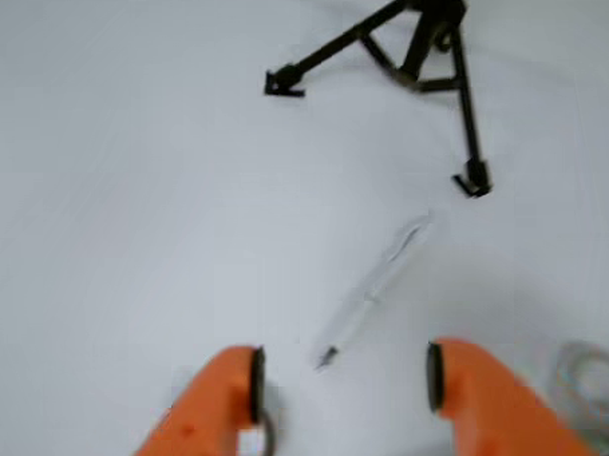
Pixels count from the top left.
Question: What's the range from the camera to the point at (54, 229)?
Answer: 11 inches

Question: The point at (246, 50) is how far from the camera?
Answer: 15 inches

Question: Quick one: depth of the point at (51, 127)?
Answer: 12 inches

Question: Give me the range from the camera to the point at (31, 199).
Answer: 11 inches

Question: What's the distance from my viewpoint to the point at (458, 82)?
Answer: 12 inches

Question: What's the distance from my viewpoint to the point at (285, 6)?
Answer: 16 inches

Question: camera to the point at (24, 162) distance pls
Answer: 12 inches

